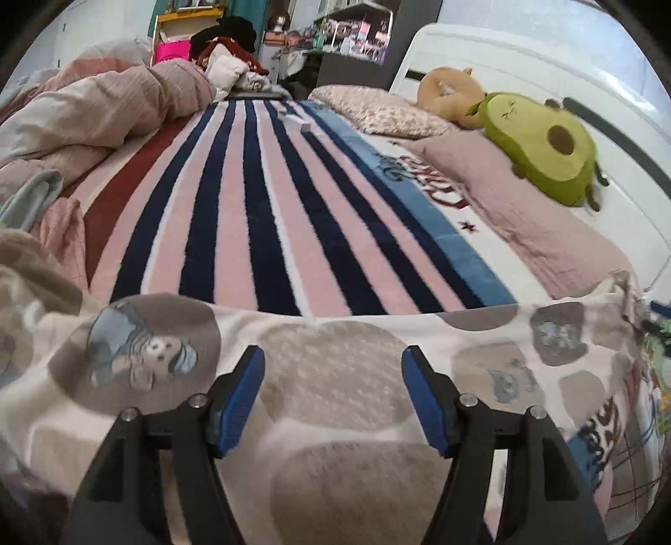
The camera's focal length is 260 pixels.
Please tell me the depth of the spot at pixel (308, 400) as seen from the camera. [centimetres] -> That's 14.3 centimetres.
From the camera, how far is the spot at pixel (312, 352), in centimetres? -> Close to 16.7 centimetres.
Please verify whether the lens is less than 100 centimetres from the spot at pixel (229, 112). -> Yes
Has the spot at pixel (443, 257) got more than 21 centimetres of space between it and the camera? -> Yes
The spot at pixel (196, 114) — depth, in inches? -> Roughly 23.0 inches from the viewpoint.
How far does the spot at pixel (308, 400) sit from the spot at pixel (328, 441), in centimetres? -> My estimate is 3.3 centimetres.
